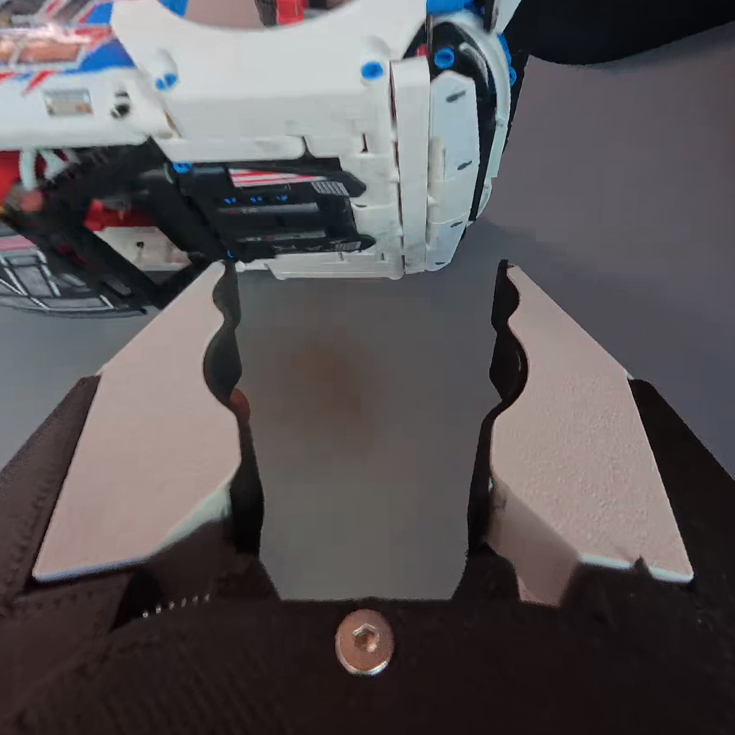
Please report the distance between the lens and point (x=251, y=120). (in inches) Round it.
Somewhere near 4 in.

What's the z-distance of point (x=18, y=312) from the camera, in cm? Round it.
The camera is 23 cm from point (x=18, y=312).

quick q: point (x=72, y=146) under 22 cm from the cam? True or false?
true

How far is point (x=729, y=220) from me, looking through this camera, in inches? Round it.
Looks like 8 in.

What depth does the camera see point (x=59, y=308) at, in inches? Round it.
Close to 7 in.

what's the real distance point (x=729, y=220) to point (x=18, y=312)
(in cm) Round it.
Estimated: 32 cm.

